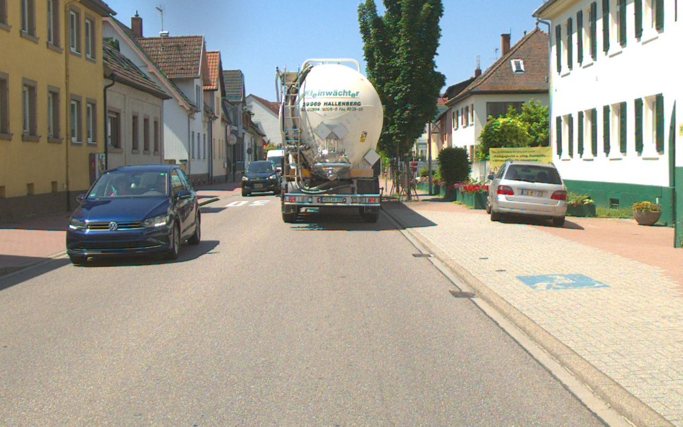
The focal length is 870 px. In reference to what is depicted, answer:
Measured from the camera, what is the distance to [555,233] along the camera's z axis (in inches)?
688

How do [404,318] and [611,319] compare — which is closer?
[611,319]

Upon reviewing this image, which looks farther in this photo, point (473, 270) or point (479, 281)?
point (473, 270)

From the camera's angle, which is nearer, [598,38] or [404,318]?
[404,318]

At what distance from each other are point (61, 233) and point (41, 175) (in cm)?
543

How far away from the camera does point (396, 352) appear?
7.28m

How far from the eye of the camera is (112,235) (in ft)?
47.1

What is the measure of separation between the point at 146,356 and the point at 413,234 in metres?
12.3

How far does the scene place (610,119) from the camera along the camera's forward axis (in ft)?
95.5

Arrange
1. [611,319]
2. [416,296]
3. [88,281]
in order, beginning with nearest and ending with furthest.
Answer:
[611,319] < [416,296] < [88,281]

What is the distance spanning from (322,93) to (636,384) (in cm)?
1459

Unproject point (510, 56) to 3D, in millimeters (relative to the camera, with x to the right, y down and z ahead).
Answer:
(12011, -10674, 61200)

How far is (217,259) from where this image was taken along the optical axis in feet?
47.0

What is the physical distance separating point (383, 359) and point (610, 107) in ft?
79.0

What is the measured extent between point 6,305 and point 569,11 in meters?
28.6

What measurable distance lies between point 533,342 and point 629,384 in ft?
5.76

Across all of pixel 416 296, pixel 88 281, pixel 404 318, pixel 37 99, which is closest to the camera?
pixel 404 318

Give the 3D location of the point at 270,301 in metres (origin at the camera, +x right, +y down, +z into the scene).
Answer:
(-0.82, 0.95, 9.95)

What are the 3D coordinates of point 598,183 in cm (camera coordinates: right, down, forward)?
(909, -102, 3063)

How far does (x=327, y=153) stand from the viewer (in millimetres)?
19867

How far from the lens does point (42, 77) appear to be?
81.8 feet

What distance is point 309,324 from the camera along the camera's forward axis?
8553 millimetres

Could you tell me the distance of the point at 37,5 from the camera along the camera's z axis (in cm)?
2446
